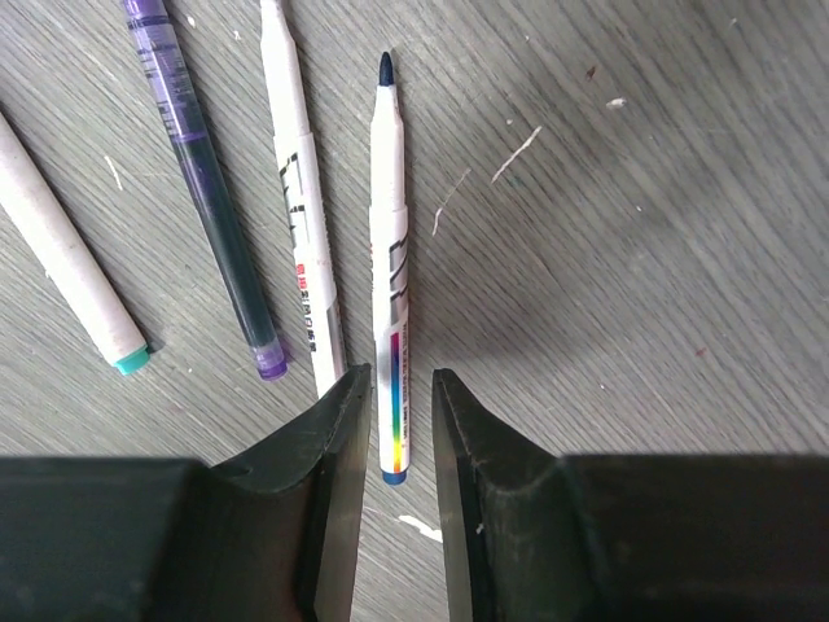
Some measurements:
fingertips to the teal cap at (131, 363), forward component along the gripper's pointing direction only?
~0.6 inches.
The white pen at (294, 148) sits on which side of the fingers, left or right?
Left.
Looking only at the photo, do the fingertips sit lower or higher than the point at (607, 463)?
Higher.
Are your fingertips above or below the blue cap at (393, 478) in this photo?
Above.
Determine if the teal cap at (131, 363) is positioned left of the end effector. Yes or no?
Yes.
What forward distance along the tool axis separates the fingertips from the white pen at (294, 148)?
~1.2 inches.
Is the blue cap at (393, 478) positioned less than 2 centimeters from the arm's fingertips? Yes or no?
No.
